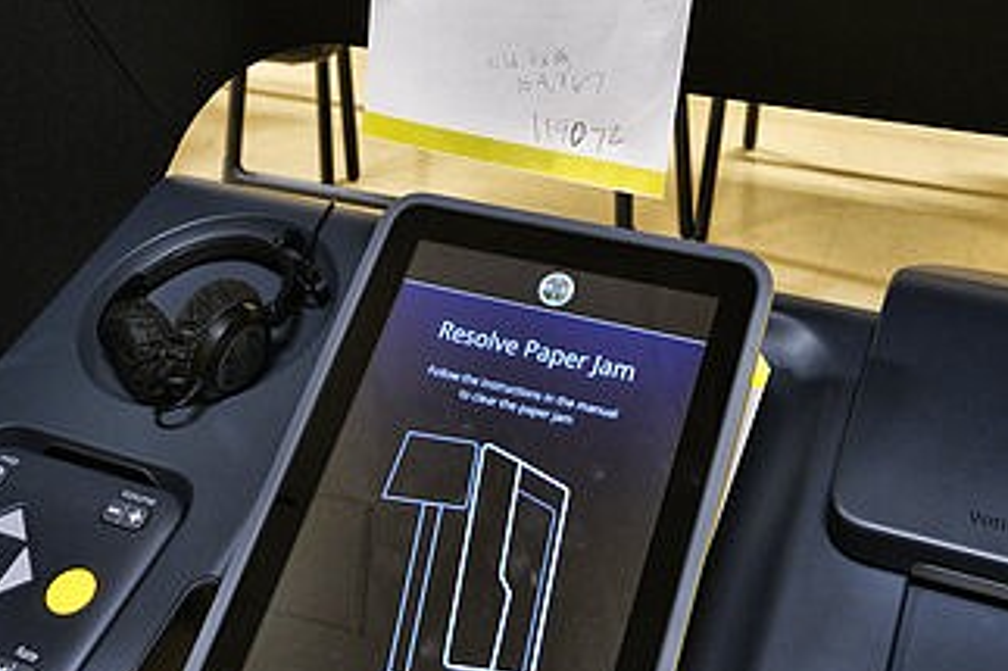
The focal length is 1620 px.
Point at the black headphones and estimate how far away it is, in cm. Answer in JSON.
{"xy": [207, 323], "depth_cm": 104.1}
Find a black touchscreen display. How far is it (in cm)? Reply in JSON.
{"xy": [463, 597], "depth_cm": 87.9}
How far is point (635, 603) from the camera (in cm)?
85.4
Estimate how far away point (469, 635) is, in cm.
86.8
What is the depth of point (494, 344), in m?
0.948
